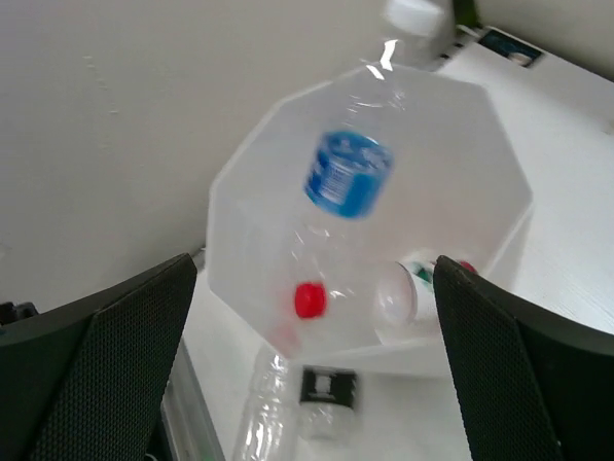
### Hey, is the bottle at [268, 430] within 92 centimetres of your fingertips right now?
yes

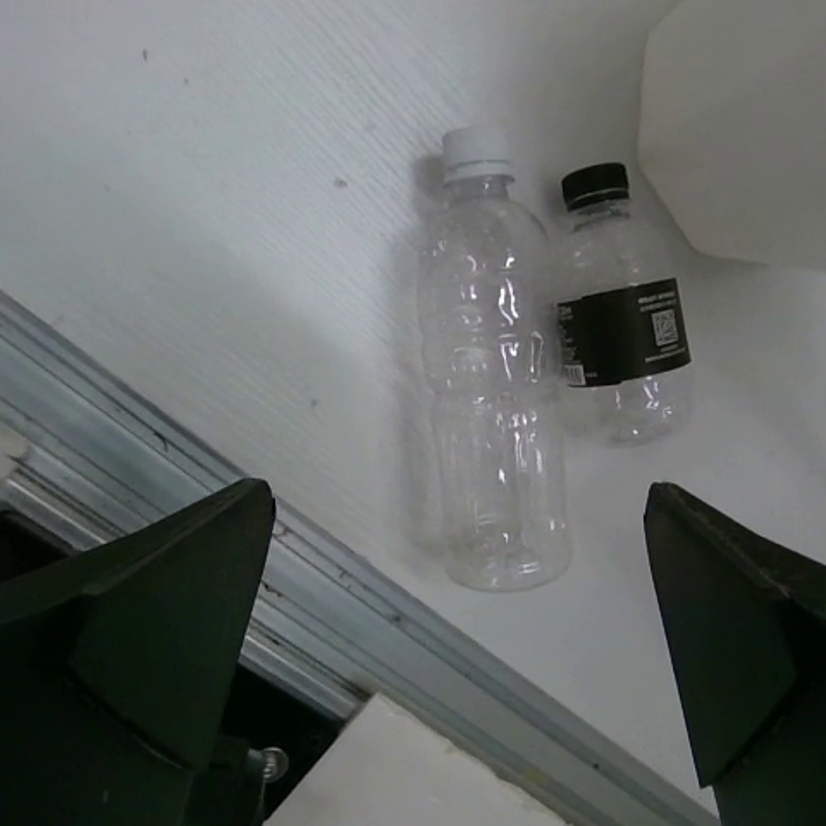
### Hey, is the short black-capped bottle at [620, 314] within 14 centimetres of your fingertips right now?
no

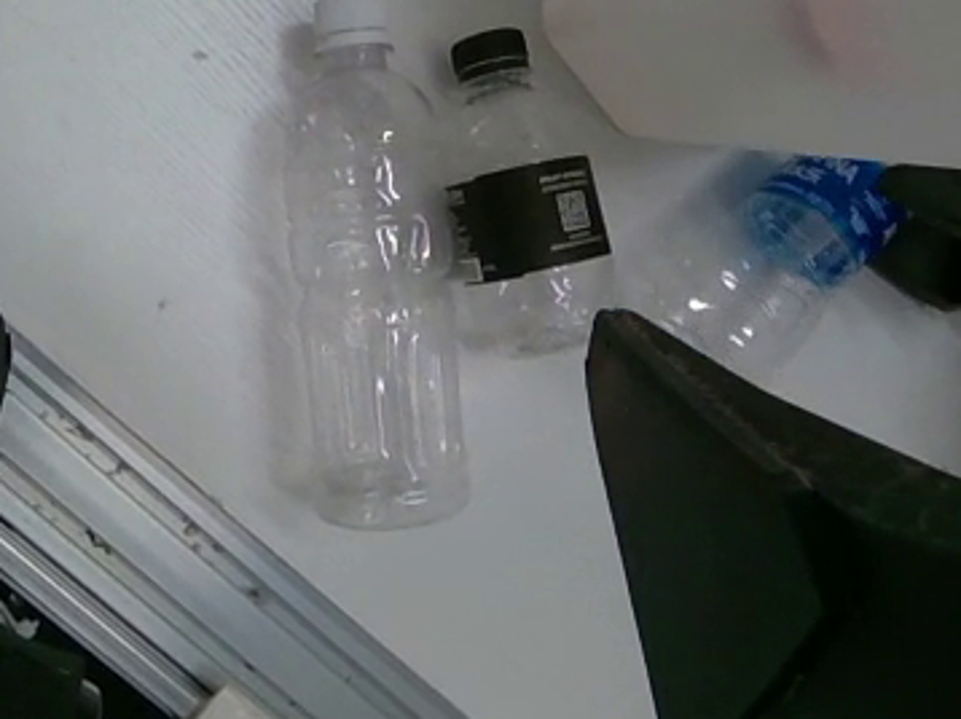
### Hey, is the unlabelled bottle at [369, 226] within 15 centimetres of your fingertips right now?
no

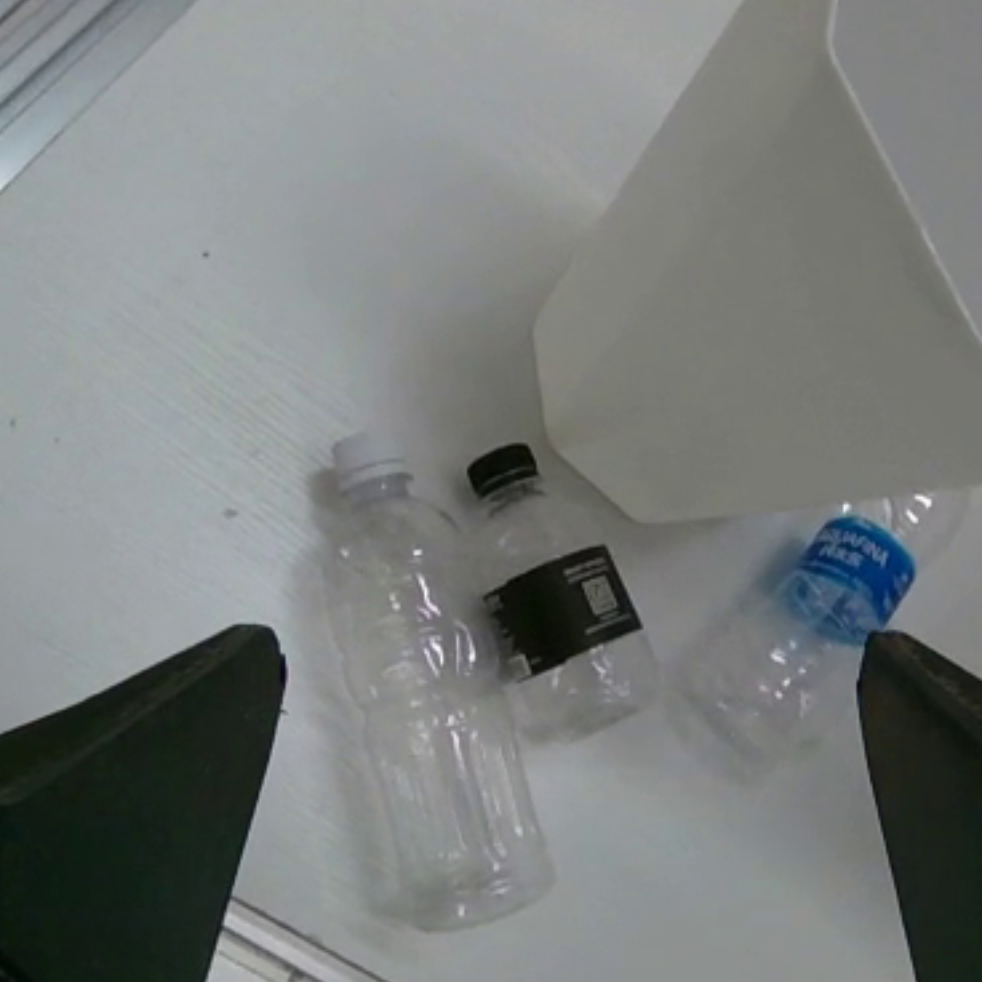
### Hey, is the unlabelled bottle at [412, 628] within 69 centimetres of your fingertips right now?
yes

